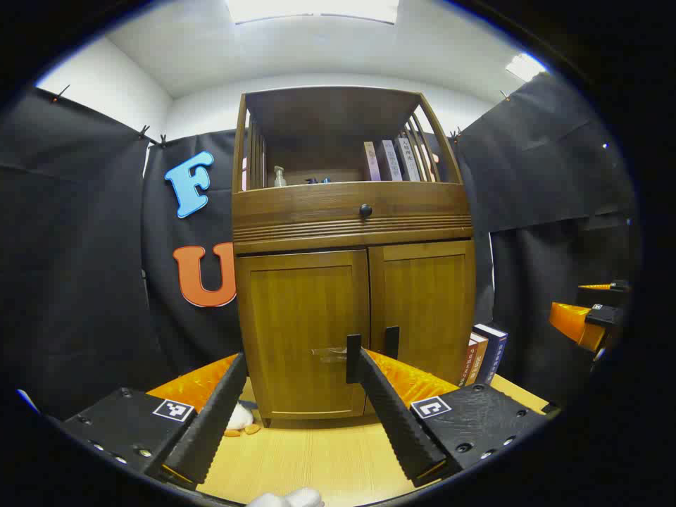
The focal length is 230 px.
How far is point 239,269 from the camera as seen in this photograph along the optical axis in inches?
16.26

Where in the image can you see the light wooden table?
[315, 458]

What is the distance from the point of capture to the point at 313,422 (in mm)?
489

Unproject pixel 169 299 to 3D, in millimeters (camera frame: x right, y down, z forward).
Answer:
(-713, 228, 748)

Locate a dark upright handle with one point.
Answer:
(354, 358)

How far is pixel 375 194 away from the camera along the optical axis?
1.511ft

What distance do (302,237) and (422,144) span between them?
24.46 inches

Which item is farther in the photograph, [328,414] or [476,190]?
[476,190]

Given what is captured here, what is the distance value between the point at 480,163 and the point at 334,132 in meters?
0.898

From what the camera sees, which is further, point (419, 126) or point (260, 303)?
point (419, 126)

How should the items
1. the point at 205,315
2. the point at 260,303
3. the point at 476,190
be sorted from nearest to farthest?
the point at 260,303
the point at 205,315
the point at 476,190

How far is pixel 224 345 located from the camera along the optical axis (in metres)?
0.805

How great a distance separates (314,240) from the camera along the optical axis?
43.7 cm

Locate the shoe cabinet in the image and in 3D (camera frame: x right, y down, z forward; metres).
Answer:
[353,282], at (0.032, 0.064, 0.445)

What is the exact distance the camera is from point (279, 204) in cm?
43.6

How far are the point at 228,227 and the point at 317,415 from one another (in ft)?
2.700

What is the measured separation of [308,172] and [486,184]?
38.79 inches

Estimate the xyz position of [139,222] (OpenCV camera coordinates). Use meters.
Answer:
(-0.800, -0.153, 0.648)

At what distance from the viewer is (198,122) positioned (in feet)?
3.372

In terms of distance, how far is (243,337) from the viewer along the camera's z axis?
41.4cm
